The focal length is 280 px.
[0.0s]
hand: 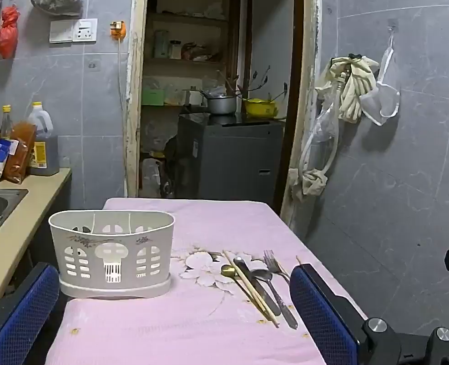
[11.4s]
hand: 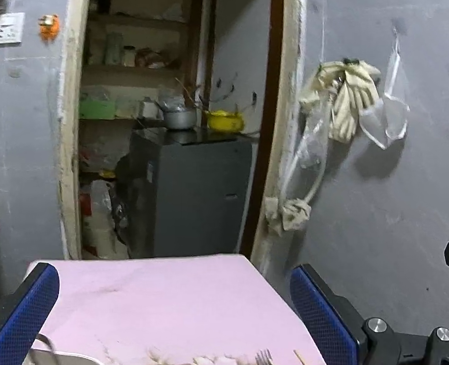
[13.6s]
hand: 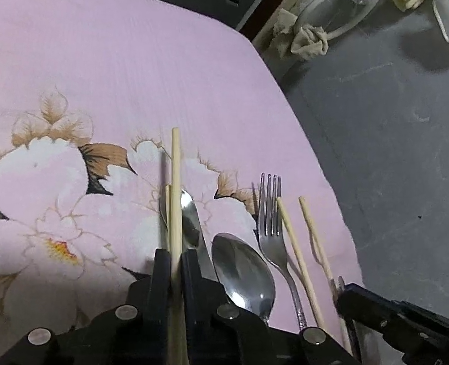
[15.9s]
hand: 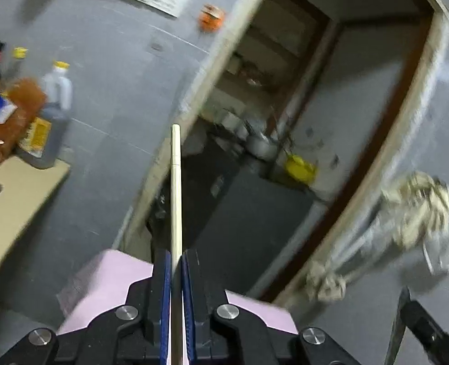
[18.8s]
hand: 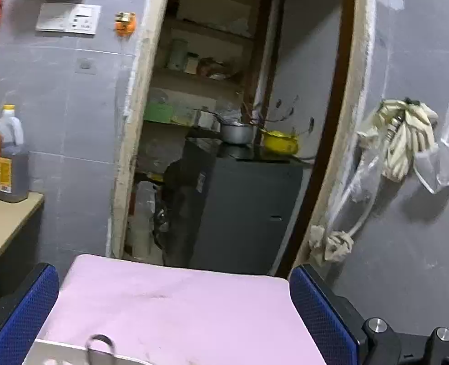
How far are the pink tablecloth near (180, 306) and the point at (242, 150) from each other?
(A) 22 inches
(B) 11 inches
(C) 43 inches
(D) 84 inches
C
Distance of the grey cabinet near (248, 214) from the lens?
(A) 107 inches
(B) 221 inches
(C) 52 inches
C
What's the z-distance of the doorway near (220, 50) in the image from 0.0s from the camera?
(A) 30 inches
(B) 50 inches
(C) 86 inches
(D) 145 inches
C
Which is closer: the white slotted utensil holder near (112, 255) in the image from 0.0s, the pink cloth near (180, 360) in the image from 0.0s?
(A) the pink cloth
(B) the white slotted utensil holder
A
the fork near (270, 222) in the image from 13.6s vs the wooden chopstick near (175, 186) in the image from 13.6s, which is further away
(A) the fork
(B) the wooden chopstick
A
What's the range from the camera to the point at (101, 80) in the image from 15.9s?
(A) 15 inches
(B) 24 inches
B
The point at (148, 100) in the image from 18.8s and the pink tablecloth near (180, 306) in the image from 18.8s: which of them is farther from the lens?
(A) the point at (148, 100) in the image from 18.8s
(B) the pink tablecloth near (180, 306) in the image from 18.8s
A
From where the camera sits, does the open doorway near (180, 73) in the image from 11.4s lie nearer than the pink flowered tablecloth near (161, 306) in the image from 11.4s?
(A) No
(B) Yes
A
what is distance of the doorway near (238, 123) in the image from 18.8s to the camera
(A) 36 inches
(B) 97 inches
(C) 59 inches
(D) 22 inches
C
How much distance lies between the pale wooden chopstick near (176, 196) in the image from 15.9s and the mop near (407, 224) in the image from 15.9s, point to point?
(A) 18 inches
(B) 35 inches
B
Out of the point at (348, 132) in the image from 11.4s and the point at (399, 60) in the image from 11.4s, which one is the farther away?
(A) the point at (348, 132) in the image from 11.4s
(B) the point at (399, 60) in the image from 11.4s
A
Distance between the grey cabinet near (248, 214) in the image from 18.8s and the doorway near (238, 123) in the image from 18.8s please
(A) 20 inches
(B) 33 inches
A
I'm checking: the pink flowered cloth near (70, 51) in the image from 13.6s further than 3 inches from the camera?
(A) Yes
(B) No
A
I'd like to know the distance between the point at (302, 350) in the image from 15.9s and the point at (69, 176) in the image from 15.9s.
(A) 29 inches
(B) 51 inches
A
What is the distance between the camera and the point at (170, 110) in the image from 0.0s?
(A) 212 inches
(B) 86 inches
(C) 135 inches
B
